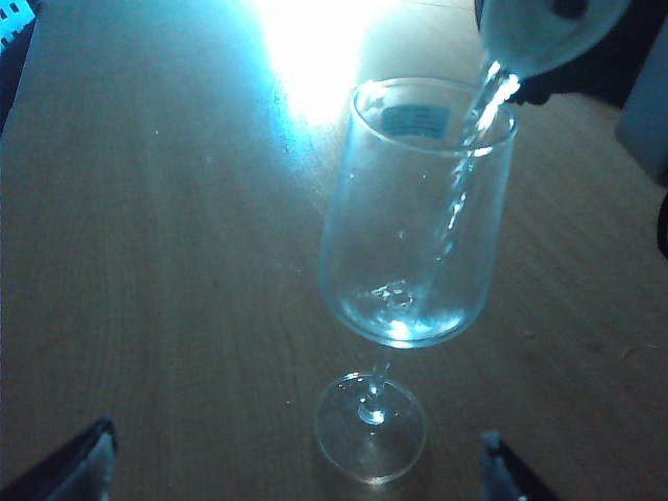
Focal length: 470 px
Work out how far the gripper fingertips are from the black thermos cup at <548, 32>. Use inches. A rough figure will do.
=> approx. 6 in
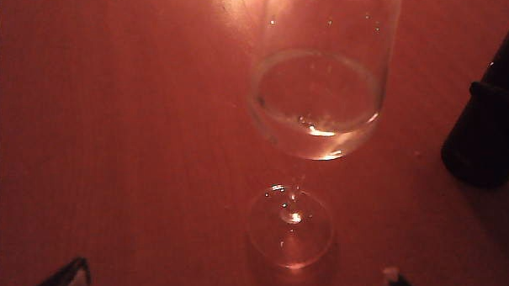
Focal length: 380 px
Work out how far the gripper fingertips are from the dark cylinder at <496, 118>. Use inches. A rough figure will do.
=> approx. 11 in
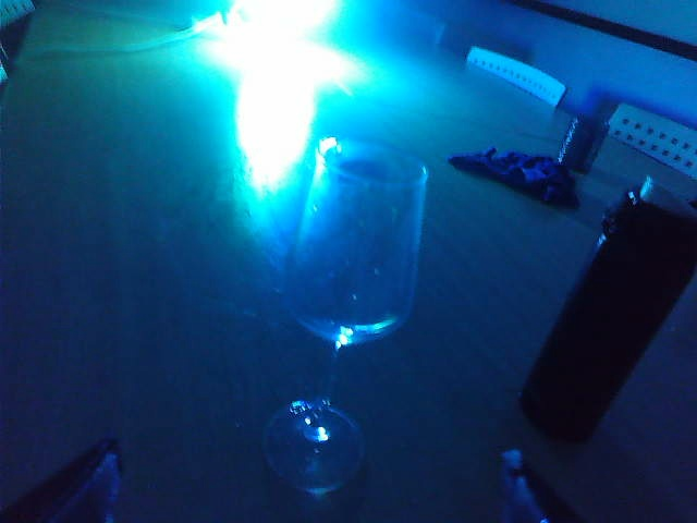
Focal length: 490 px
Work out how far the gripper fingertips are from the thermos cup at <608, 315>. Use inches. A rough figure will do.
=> approx. 12 in
